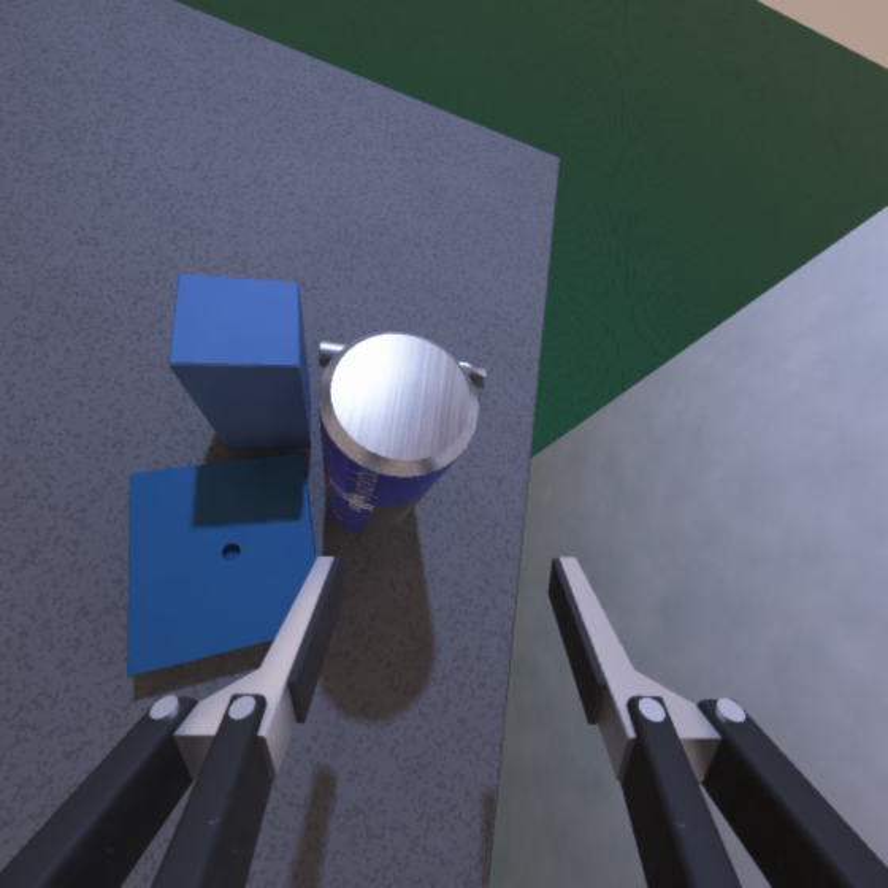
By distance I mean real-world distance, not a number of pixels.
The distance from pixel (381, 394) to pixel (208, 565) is 14.3cm.
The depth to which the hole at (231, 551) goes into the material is 0.6cm.
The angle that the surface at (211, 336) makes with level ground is 0°.
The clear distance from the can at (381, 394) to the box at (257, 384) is 1.9cm.
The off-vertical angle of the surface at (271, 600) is 90°.
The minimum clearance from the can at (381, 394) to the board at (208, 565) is 0.9cm.
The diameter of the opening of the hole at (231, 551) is 0.8cm.
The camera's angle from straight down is 25°.
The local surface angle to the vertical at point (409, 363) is 90°.
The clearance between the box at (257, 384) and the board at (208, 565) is 0.9cm.
